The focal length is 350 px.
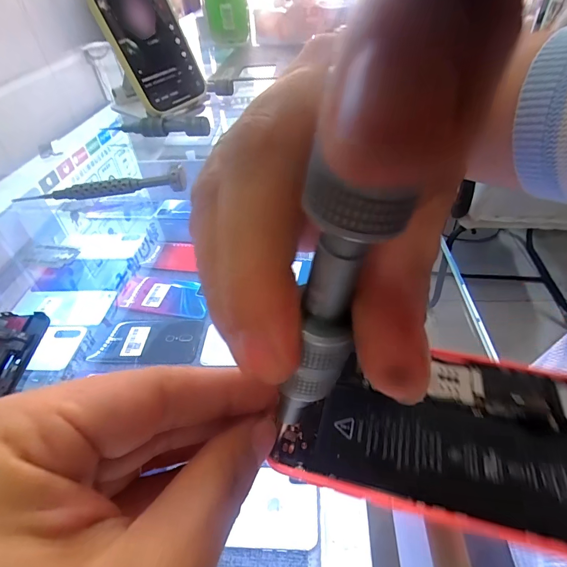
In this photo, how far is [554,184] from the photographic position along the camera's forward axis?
0.770 ft

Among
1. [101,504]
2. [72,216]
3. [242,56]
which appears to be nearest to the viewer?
[101,504]

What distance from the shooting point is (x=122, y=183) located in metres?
0.255

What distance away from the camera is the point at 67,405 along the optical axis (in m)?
0.071

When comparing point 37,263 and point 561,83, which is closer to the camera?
point 561,83

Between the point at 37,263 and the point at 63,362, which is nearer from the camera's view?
the point at 63,362

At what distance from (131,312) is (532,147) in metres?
0.525

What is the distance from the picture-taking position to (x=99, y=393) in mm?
76

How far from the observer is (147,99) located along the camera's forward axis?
33.1 cm

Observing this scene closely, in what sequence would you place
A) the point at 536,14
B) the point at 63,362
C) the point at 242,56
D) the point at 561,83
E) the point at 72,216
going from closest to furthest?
the point at 561,83, the point at 63,362, the point at 242,56, the point at 536,14, the point at 72,216

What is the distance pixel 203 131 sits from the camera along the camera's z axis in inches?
13.18

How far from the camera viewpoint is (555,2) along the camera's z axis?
1654 mm

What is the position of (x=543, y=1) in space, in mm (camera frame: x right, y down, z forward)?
(1136, -1233, 1517)

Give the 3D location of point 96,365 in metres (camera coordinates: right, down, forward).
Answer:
(-0.260, 0.114, 0.483)

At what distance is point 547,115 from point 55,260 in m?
1.955

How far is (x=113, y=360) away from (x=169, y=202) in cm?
40.2

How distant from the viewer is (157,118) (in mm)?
339

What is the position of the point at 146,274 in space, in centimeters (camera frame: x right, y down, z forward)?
(-24.5, -1.7, 61.9)

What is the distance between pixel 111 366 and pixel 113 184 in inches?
12.67

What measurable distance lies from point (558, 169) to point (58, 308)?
654 millimetres

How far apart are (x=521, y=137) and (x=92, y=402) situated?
27.9 cm

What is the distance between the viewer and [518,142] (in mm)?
231

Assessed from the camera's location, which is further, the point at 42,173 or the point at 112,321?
the point at 42,173
